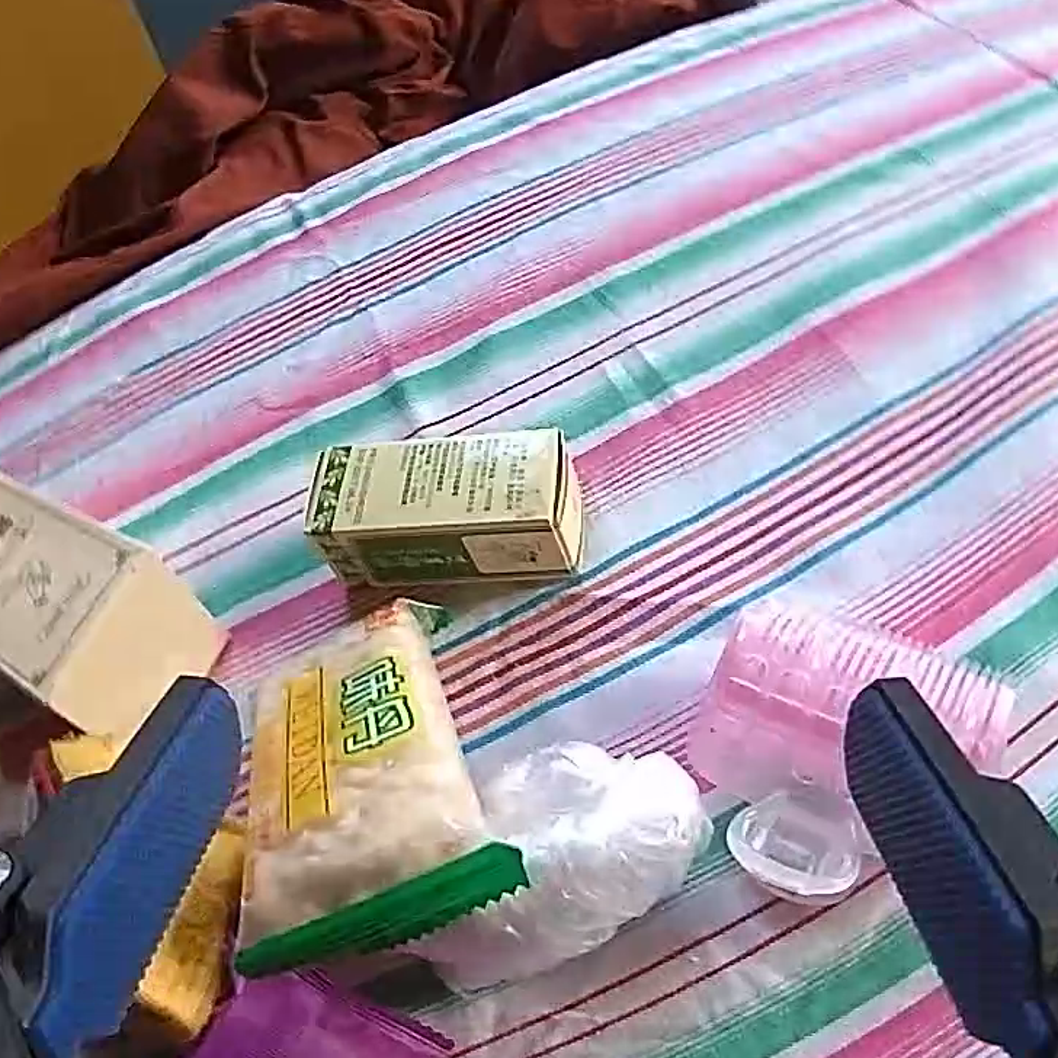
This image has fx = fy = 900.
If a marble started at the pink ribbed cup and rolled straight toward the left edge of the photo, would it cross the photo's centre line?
yes
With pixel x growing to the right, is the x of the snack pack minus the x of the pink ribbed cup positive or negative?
negative
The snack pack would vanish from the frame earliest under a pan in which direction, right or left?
right
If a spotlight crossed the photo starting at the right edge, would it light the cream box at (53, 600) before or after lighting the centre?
after
